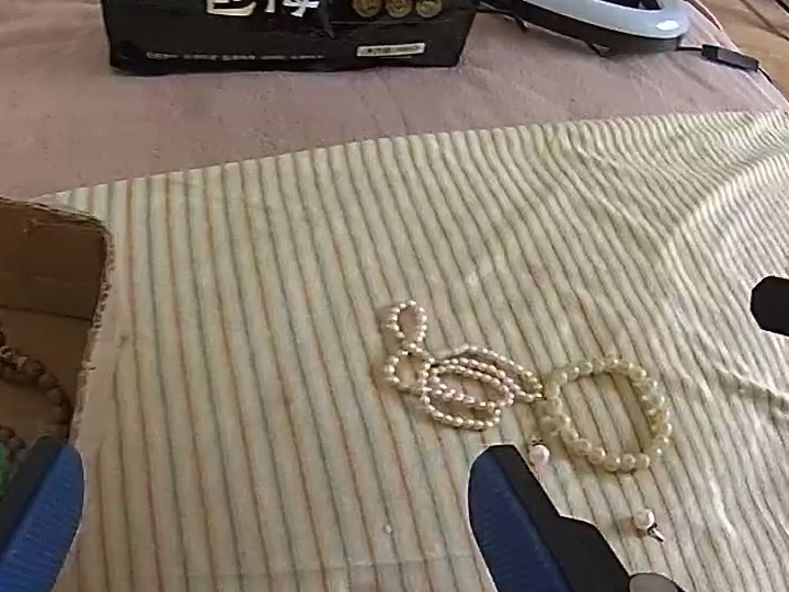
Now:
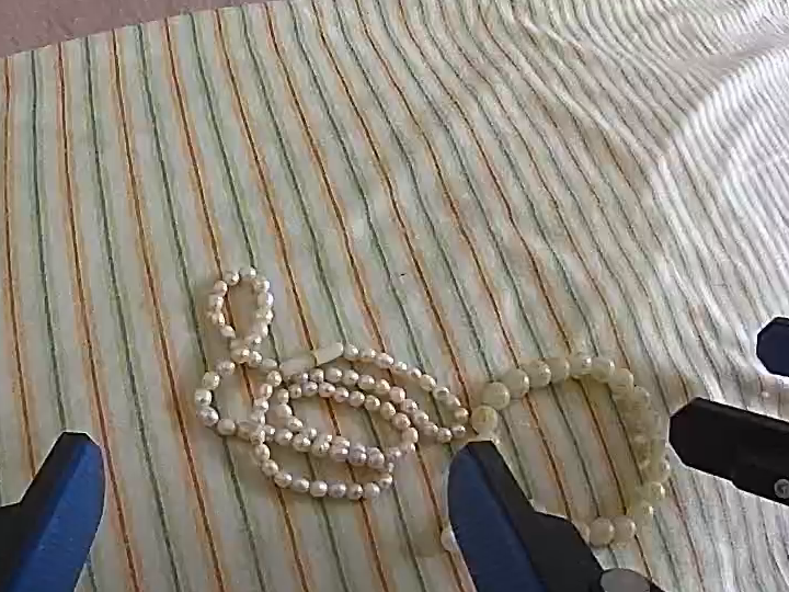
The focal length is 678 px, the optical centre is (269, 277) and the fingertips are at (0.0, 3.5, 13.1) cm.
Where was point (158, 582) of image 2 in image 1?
[366, 471]
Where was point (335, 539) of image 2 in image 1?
[467, 451]
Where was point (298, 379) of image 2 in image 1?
[442, 363]
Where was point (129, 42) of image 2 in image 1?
[322, 158]
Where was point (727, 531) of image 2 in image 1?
[715, 474]
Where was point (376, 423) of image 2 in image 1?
[488, 389]
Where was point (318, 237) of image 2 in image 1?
[449, 284]
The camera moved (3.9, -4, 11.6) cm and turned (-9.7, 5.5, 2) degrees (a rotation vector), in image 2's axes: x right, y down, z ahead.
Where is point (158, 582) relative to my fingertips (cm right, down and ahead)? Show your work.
Match in image 1: (366, 471)
Lens distortion: significant, but it mostly cancels in the depth
Without the rotation = (366, 471) rotated by (9.7, -5.5, -2) degrees = (303, 348)
Parallax in y = 348 - 582 = -234 px
Pixels from centre = 348 - 277 = 71 px
Depth = (focal length * move down - pixels from centre * move ahead) / parallax = (678 * (-4) - 71 * 11.6) / (-234) = (-2712 - 823.6) / (-234) = -3535.6 / (-234) = 15.1 cm
Right of the camera ≈ -2.7 cm
Down from the camera ≈ 7.4 cm
From the fingertips = (right, down, depth) - fingertips = (-2.7, 7.4, 15.1) - (0.0, 3.5, 13.1) = (-2.7, 3.9, 2.0) cm
Would closing now pinch that exact spot? no
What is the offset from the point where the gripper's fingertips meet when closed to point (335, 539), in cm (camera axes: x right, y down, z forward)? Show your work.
Match in image 1: (467, 451)
Lens distortion: small
Without the rotation = (467, 451) rotated by (9.7, -5.5, -2) degrees = (397, 325)
Parallax in y = 325 - 539 = -214 px
Pixels from centre = 325 - 277 = 48 px
Depth = (focal length * move down - pixels from centre * move ahead) / parallax = (678 * (-4) - 48 * 11.6) / (-214) = (-2712 - 556.8) / (-214) = -3268.8 / (-214) = 15.3 cm
Right of the camera ≈ 1.6 cm
Down from the camera ≈ 6.3 cm
From the fingertips = (right, down, depth) - fingertips = (1.6, 6.3, 15.3) - (0.0, 3.5, 13.1) = (1.6, 2.8, 2.2) cm
Would closing now pinch that exact spot? no
